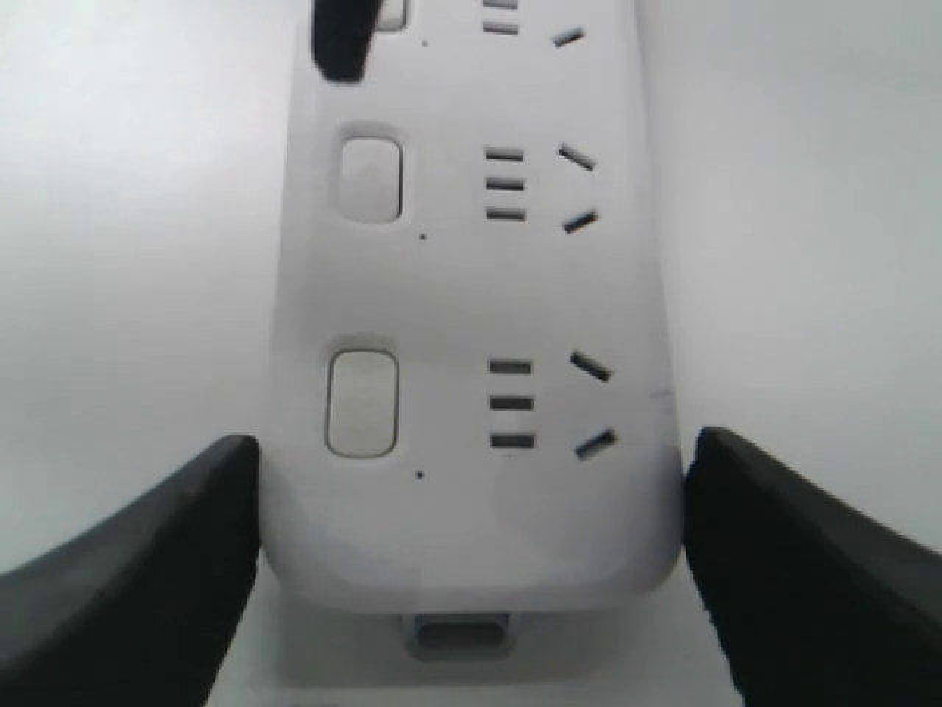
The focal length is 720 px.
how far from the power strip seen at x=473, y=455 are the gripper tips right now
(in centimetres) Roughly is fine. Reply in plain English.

Looks like 1 centimeter.

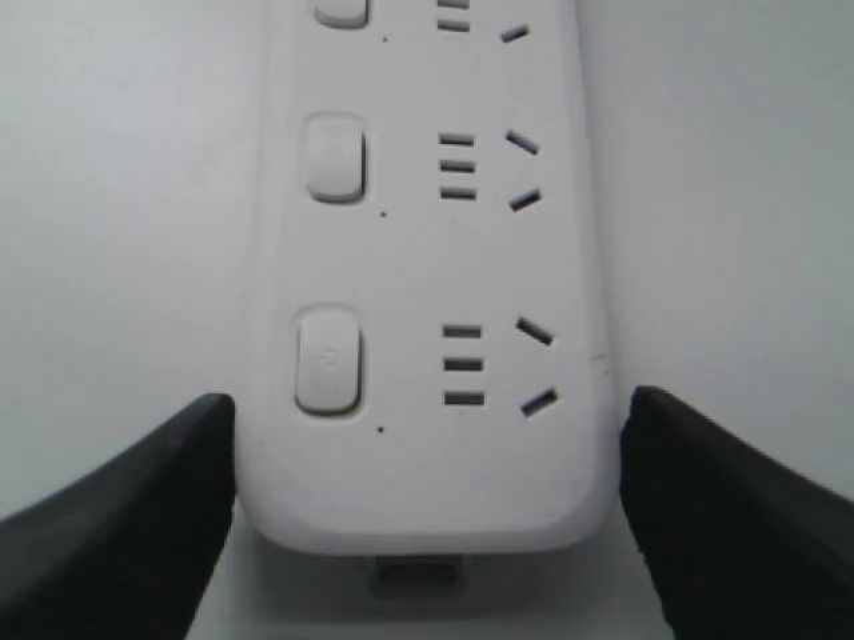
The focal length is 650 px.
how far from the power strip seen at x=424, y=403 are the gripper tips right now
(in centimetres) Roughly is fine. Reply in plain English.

Looks like 1 centimeter.

